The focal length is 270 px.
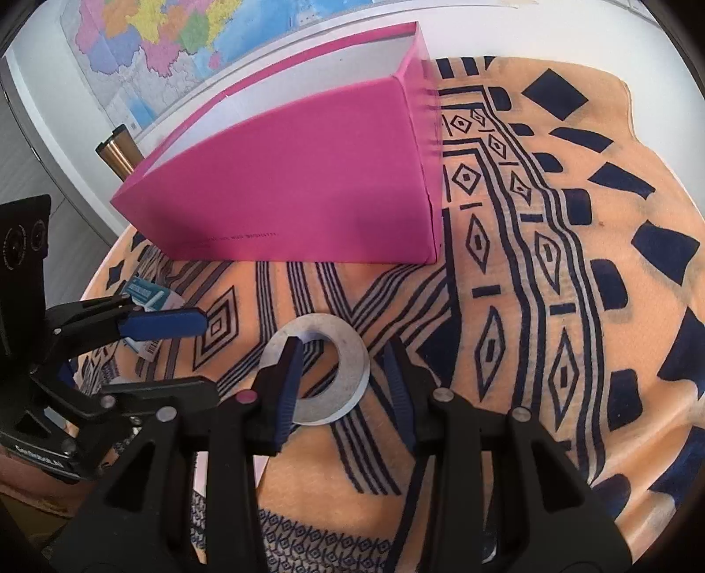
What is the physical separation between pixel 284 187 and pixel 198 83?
44.6 centimetres

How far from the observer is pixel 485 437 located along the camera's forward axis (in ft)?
0.199

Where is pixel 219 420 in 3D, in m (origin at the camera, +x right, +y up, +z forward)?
(-0.034, -0.041, 0.063)

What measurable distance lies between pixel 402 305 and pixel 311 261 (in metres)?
0.074

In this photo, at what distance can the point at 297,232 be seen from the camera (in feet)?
0.522

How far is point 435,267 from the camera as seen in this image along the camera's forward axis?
0.476 ft

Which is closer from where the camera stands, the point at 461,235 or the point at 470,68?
the point at 461,235

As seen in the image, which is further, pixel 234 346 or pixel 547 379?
pixel 234 346

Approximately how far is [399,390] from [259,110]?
0.395 meters

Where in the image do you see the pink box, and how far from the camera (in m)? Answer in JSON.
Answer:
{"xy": [291, 198], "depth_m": 0.134}

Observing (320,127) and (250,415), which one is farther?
(320,127)

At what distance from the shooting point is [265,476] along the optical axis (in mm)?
105

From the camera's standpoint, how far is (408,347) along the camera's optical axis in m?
0.124

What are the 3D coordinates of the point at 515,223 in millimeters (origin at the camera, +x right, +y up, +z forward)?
(107, 33, 140)

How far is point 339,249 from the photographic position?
163mm

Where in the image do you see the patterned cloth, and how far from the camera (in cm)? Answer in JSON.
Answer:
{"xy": [551, 273], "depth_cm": 11.3}

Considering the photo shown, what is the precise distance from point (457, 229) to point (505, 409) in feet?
0.356

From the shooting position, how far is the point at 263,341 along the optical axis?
15.9 cm

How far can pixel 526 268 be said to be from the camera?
0.120 m
